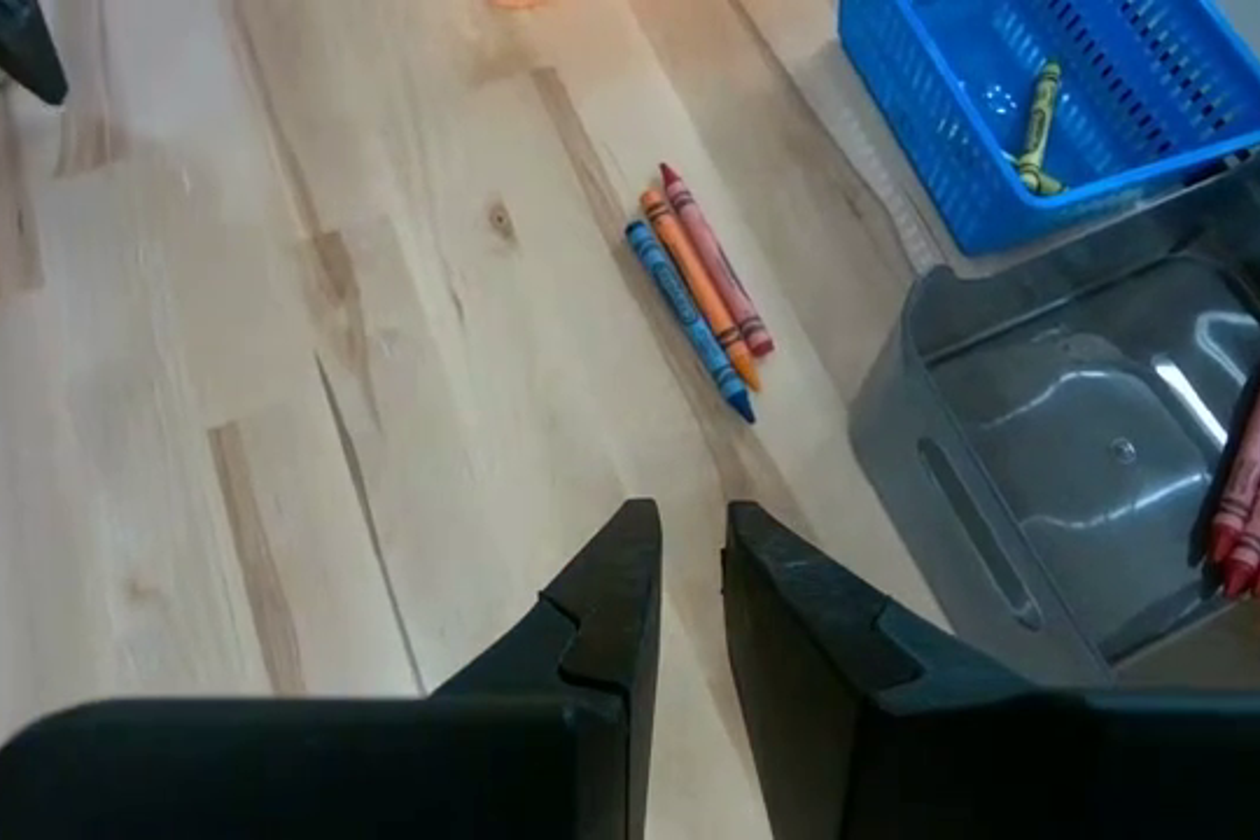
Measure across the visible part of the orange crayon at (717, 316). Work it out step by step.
True size ≈ 9.1 cm
Endpoints: (646, 191), (759, 388)
Apparent size = sqrt((759 - 646)^2 + (388 - 191)^2) = 227 px
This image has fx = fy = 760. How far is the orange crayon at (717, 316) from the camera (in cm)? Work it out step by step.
Depth = focal length * true size / apparent size = 760 * 9.1 / 227 = 30.5 cm
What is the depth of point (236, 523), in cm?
25.9
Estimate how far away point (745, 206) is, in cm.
30.9
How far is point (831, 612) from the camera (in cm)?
7.3
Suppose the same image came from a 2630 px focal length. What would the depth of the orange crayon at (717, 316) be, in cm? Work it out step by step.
Depth = focal length * true size / apparent size = 2630 * 9.1 / 227 = 105.4 cm
